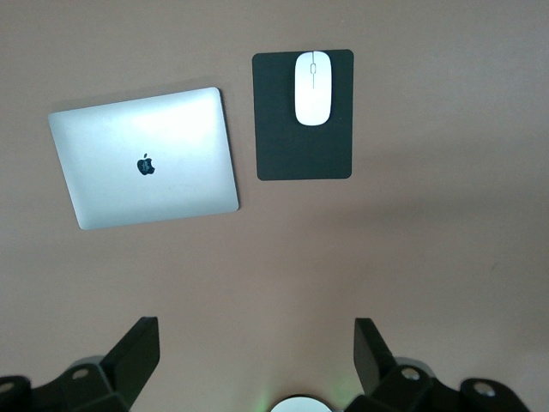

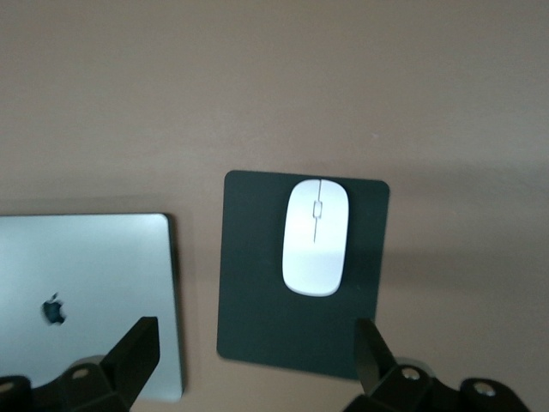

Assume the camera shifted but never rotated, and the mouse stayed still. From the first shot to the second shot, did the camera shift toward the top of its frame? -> yes
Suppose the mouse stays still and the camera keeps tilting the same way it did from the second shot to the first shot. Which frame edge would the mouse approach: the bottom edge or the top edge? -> the top edge
